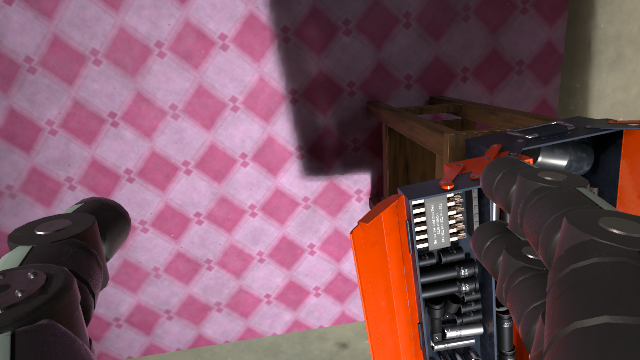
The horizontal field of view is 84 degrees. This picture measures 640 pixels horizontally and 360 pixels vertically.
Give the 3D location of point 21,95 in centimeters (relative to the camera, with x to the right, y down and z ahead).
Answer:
(-96.2, -27.2, 114.3)

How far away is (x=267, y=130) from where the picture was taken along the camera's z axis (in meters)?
1.248

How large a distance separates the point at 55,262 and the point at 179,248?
4.467ft

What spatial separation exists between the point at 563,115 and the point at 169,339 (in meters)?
1.793

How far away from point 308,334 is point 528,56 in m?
1.383

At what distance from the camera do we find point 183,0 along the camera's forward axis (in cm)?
110.2

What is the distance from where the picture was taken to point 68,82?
3.752 feet

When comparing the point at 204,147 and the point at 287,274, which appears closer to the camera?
the point at 204,147

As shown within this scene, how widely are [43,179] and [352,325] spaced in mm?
1307

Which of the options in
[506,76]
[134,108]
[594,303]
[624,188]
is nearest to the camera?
[594,303]

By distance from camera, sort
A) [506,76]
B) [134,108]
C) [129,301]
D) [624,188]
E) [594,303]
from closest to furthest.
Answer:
1. [594,303]
2. [624,188]
3. [134,108]
4. [506,76]
5. [129,301]

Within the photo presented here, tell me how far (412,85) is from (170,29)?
0.821 m

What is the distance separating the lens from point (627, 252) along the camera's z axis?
0.240ft

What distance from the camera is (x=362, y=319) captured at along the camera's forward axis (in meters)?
1.533

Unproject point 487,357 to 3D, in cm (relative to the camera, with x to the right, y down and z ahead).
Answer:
(24.0, 25.5, 50.9)

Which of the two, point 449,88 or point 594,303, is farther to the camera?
point 449,88

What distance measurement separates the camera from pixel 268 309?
147.4cm

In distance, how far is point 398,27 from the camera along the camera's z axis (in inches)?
46.55

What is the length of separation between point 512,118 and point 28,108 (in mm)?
1433

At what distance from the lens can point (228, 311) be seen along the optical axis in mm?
1460

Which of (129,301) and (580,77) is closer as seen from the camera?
(580,77)

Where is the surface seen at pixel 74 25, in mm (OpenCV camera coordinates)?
(-759, -478, 1096)

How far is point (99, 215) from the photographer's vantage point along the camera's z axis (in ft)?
0.434
